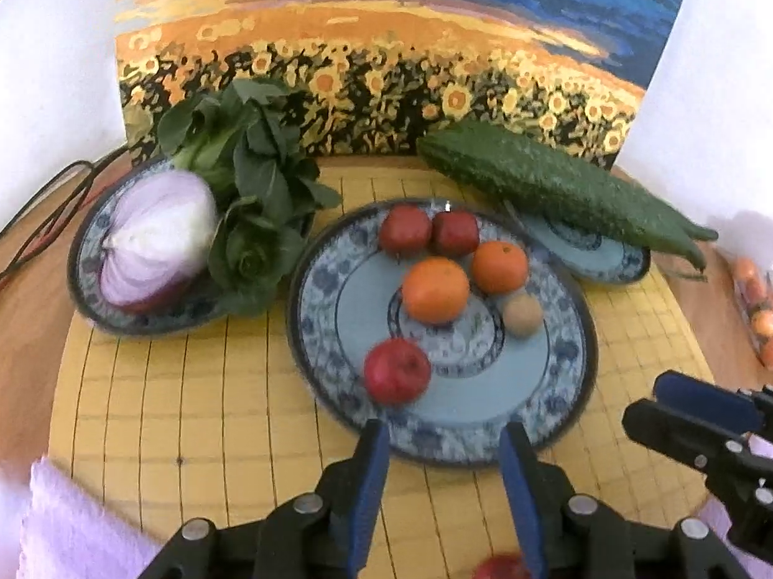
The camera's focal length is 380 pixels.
### Rotate the picture 90 degrees clockwise: which edge, top or bottom, is the blue patterned plate near (520, 389) now closer to?
Bottom.

### From the camera's viewpoint, on which side of the sunflower painting is the small tan fruit near (523, 315) located: right or left?
Right.

### If every pixel's x is replaced by image width minus x, does the halved red onion then sit to the right or left of the red apple?
Right.

### If the image were cropped to keep only x < width / 2, would the halved red onion be cut out?
No.

### A laser rangefinder at the camera fires one pulse that strikes both the sunflower painting and the halved red onion. Does the reflection off the sunflower painting come back earlier?
No.

### A person stands in front of the camera, facing it. Which of their hands, left or right, is farther from the small tan fruit near (523, 315)?
Right.

